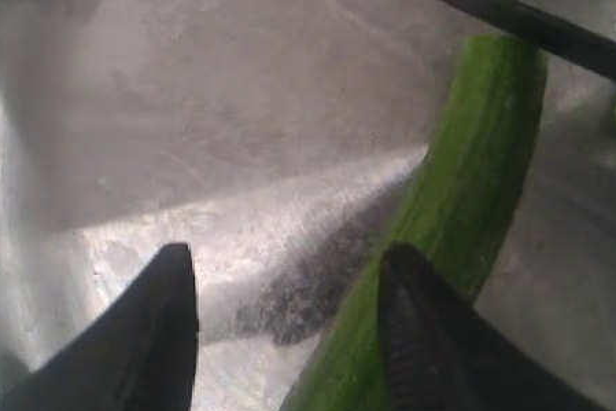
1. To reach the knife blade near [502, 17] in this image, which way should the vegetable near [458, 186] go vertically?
up
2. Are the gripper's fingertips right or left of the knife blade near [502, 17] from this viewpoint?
left
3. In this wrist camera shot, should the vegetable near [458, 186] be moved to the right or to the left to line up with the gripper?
left
